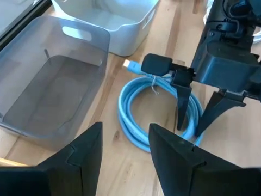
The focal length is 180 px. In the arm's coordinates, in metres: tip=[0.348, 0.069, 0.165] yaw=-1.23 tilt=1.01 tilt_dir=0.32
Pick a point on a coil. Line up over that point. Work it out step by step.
Coil: at (133, 106)
Spot straight below the gripper: (115, 188)
Offset right in the image: about 0.032 m
Offset up in the image: about 0.124 m
Image right, in the arm's axes = (cos(yaw), sin(yaw)) = (cos(-1.23), sin(-1.23)) = (0.334, -0.942)
Image up, in the arm's axes = (-sin(yaw), cos(yaw)) = (0.942, 0.334)
Move = offset right * image right + offset up * image up = 0.032 * (0.334, -0.942) + 0.124 * (0.942, 0.334) = (0.127, 0.011) m
New position = tip + move = (0.348, 0.069) + (0.127, 0.011) = (0.475, 0.080) m
Length of the move = sqrt(0.127^2 + 0.011^2) = 0.127 m
Already lined up (within 0.02 m)? 0.127 >= 0.02, so no
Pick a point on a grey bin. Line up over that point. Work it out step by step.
Grey bin: at (38, 86)
Spot straight below the gripper: (115, 188)
Offset right in the image: about -0.138 m
Offset up in the image: about 0.164 m
Image right, in the arm's axes = (cos(yaw), sin(yaw)) = (cos(-1.23), sin(-1.23)) = (0.334, -0.942)
Image up, in the arm's axes = (-sin(yaw), cos(yaw)) = (0.942, 0.334)
Move = offset right * image right + offset up * image up = -0.138 * (0.334, -0.942) + 0.164 * (0.942, 0.334) = (0.108, 0.185) m
New position = tip + move = (0.348, 0.069) + (0.108, 0.185) = (0.456, 0.254) m
Length of the move = sqrt(0.108^2 + 0.185^2) = 0.214 m
Already lined up (within 0.02 m)? 0.214 >= 0.02, so no
